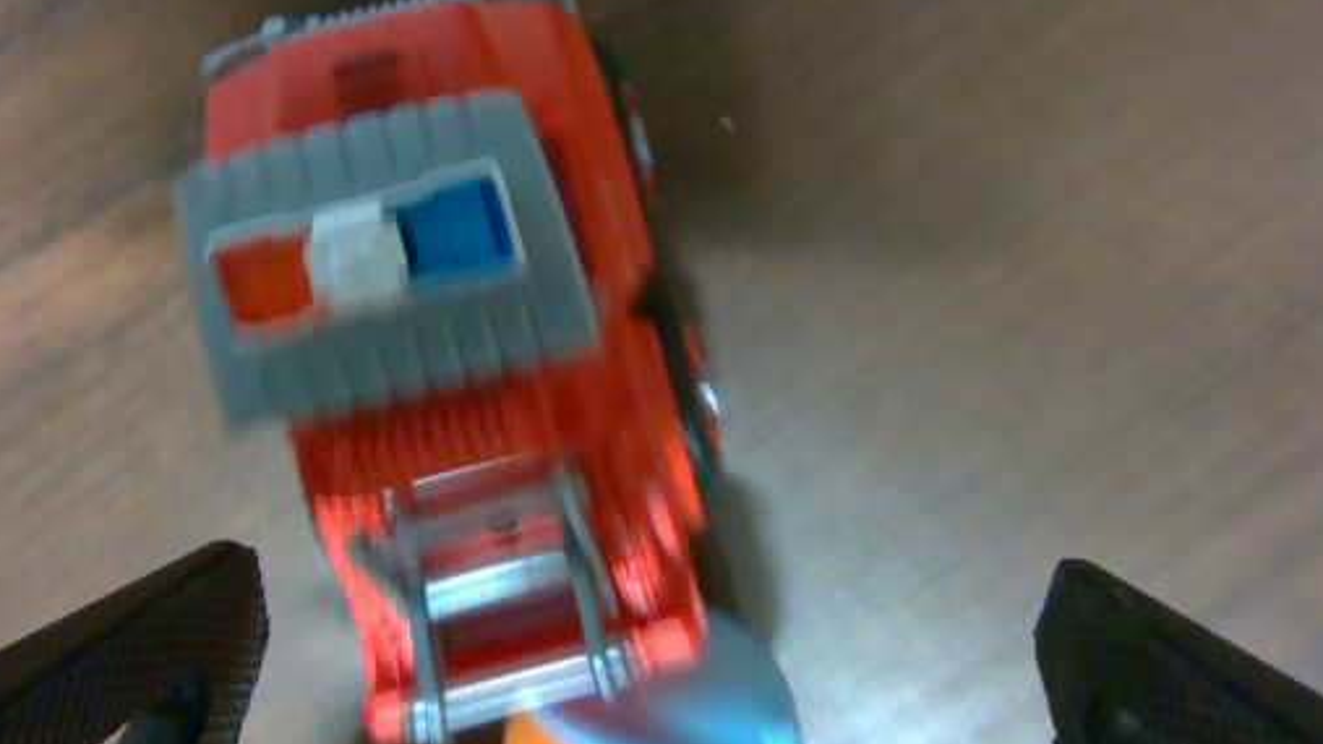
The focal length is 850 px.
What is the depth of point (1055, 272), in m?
0.159
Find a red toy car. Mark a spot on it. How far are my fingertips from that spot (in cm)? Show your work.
Where the fingertips would meet: at (637, 623), depth ≈ 9.5 cm
Red toy car: at (442, 319), depth ≈ 8.5 cm
Forward = object depth - fingertip depth = 8.5 - 9.5 = -1.0 cm
Right of the fingertips ≈ -2.0 cm
Down from the fingertips ≈ -3.4 cm
Distance = √(forward² + right² + down²) = √((-1.0)² + (-2.0)² + (-3.4)²) = 4.1 cm
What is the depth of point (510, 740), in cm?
13.4
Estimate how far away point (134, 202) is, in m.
0.147
